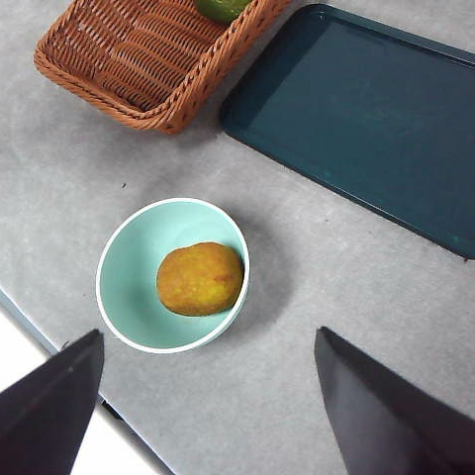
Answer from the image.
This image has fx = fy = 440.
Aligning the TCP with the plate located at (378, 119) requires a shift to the right.
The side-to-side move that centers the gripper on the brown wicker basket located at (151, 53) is 0.06 meters left.
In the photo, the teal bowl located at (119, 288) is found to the left of the gripper.
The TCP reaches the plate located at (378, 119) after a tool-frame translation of 0.15 meters right, 0.03 meters up and 0.29 meters forward.
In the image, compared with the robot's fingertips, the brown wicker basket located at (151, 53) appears higher.
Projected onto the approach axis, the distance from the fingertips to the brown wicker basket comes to 0.42 meters.
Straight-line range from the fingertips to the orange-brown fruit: 0.20 meters.
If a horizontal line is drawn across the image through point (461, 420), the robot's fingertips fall above it.
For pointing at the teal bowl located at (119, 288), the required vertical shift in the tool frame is down.
